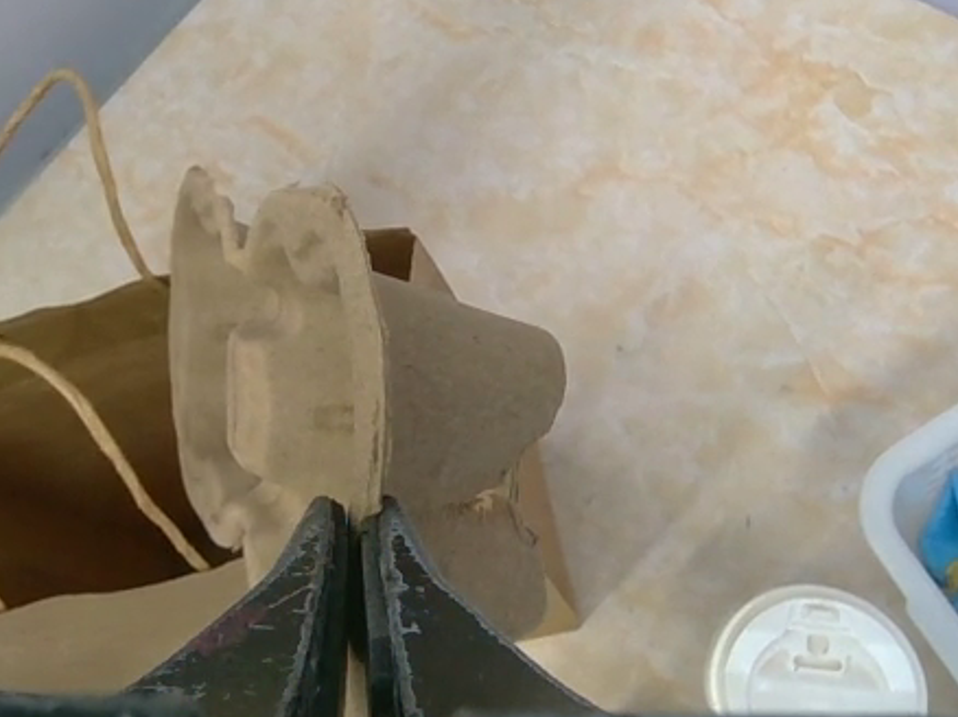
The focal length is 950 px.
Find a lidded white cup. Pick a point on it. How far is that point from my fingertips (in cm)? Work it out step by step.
Where the fingertips would meet: pixel (360, 515), depth: about 14.9 cm
Lidded white cup: pixel (814, 656), depth: about 41.2 cm
Ahead = object depth - fingertip depth = 41.2 - 14.9 = 26.3 cm
Right of the fingertips: about 19.2 cm
Down from the fingertips: about 9.9 cm
Straight-line distance = sqrt(ahead^2 + right^2 + down^2) = sqrt(26.3^2 + 19.2^2 + 9.9^2) = 34.0 cm
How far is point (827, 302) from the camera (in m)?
0.570
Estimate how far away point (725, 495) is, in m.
0.554
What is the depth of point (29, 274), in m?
0.739
